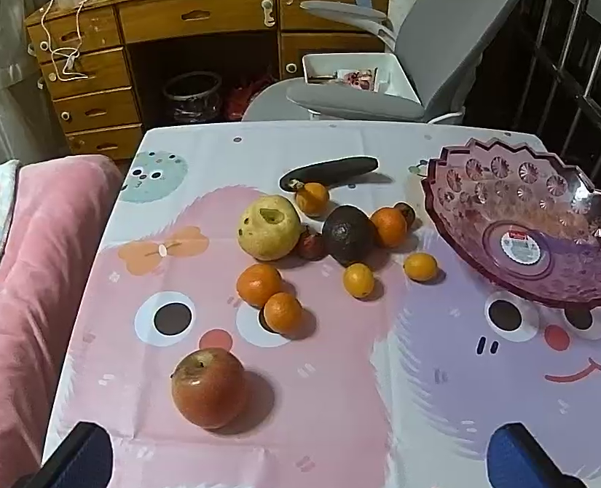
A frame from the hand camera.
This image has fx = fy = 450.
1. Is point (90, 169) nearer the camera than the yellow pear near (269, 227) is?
no
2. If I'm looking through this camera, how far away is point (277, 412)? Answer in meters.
0.387m
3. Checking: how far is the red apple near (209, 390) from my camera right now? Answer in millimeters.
351mm
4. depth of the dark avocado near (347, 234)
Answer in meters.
0.469m
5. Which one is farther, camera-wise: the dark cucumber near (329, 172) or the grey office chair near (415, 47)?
the grey office chair
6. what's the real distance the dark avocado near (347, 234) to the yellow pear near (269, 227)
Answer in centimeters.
8.2cm
